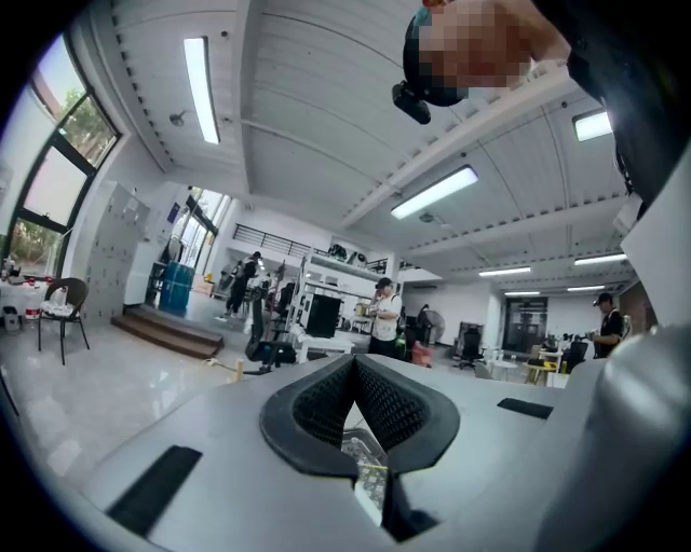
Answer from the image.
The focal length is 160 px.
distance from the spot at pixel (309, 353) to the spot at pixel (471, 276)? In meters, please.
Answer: 4.90 m
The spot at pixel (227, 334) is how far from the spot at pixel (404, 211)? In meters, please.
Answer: 3.48 m
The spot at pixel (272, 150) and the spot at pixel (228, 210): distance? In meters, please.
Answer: 6.24 m
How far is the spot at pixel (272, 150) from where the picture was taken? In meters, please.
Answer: 1.74 m
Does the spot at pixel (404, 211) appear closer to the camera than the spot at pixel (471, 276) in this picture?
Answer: yes
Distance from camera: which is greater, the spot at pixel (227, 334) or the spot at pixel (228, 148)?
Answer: the spot at pixel (227, 334)
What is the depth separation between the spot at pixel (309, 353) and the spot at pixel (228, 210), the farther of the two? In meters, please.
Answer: 3.93 m
